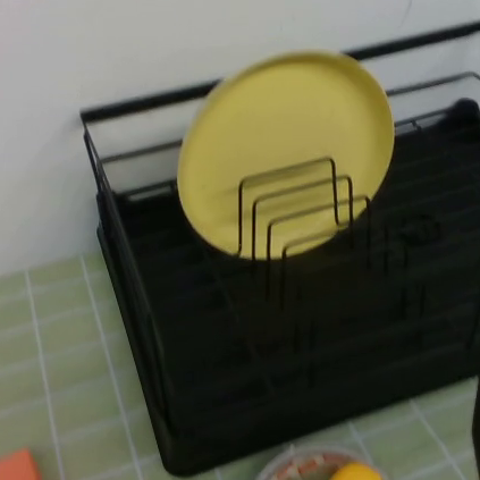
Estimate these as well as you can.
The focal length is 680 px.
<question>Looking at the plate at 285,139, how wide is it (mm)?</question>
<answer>200 millimetres.</answer>
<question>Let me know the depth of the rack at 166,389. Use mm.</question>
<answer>464 millimetres.</answer>
